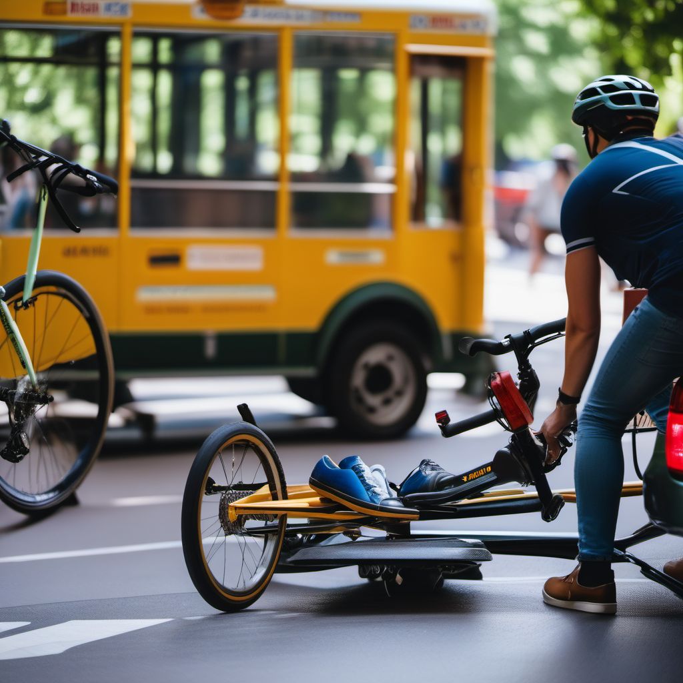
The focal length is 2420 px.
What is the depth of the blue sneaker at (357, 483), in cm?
870.6
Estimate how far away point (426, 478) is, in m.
8.973
